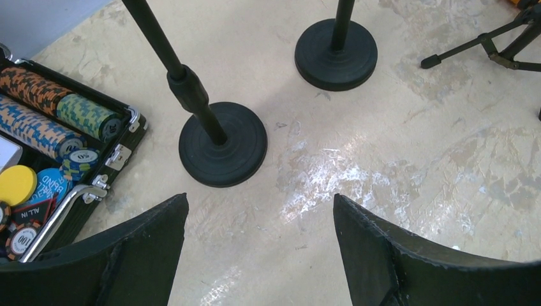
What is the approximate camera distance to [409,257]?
0.07 metres

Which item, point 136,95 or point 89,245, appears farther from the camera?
point 136,95

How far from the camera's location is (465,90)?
34.8cm

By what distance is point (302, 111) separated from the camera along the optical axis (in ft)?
1.16

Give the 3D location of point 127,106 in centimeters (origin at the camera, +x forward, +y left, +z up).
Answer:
(33.1, 17.9, 5.9)

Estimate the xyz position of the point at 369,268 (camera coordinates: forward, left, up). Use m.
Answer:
(0.095, -0.033, -0.039)

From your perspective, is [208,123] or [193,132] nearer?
[208,123]

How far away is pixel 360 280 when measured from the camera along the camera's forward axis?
0.342ft

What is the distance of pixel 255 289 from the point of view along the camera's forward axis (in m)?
0.29

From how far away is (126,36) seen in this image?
1.358 feet

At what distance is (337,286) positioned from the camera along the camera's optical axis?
0.942ft

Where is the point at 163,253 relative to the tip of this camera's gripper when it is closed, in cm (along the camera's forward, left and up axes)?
(-3.5, 3.8, -1.6)

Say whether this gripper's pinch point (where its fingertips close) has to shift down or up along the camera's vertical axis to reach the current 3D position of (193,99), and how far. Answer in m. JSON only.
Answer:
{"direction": "up", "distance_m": 0.071}

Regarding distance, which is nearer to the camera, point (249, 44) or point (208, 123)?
point (208, 123)

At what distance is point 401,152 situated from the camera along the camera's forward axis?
32.8cm

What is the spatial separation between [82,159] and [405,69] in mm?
420

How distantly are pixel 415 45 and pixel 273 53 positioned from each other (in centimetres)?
19.5

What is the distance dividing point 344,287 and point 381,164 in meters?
0.14

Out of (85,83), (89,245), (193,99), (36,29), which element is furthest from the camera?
(36,29)

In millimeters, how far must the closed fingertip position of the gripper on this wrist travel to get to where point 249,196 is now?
179

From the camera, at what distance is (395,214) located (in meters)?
0.31

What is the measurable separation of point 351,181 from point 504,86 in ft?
0.78

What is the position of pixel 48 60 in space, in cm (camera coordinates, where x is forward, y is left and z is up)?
(41.0, 34.2, 14.4)

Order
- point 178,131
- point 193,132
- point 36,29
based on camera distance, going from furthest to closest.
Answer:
point 36,29 → point 178,131 → point 193,132

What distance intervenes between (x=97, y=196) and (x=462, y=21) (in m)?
0.52

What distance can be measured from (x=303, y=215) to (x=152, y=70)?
29.2cm

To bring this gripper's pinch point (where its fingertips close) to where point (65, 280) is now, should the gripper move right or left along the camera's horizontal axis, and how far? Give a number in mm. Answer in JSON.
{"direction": "left", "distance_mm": 39}
